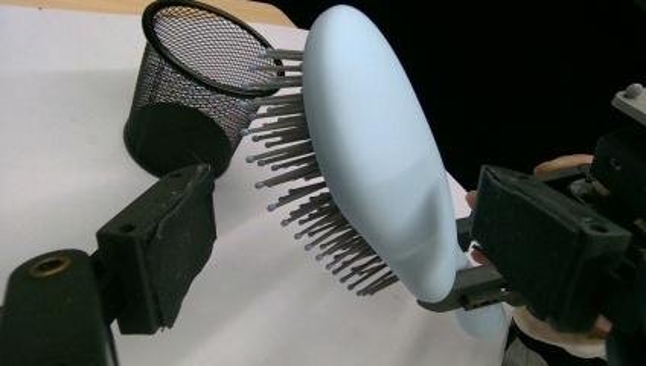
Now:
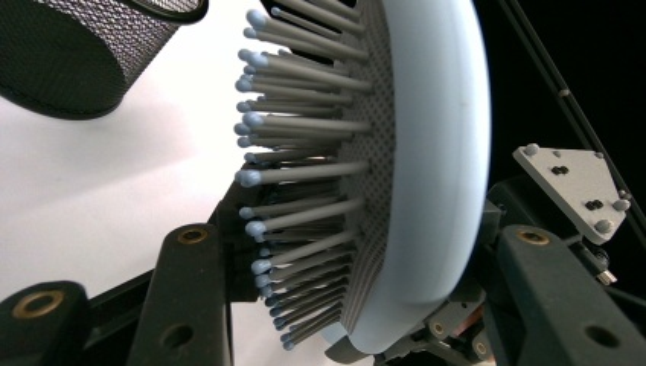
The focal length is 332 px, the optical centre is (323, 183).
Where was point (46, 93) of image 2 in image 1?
[181, 167]
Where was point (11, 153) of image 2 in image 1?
hidden
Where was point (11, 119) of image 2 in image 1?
hidden
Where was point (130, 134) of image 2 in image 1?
[241, 187]
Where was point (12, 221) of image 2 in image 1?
hidden
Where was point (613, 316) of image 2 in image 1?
on the gripper
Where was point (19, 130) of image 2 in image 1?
hidden
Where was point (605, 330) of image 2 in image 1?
on the gripper
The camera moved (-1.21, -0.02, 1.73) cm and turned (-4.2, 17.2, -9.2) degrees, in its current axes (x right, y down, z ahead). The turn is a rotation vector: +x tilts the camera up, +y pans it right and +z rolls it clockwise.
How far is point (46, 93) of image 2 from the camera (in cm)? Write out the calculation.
In image 1: (181, 167)
Lens distortion: small
Without the rotation = (181, 167) rotated by (4.2, -17.2, 9.2) degrees = (47, 100)
Shift in y = 100 - 93 = 7 px, too small to triangulate
Depth by eye ~ 17.8 cm
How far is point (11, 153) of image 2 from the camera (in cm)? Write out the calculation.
In image 1: hidden, so can't triangulate
Depth by eye ~ 16.6 cm
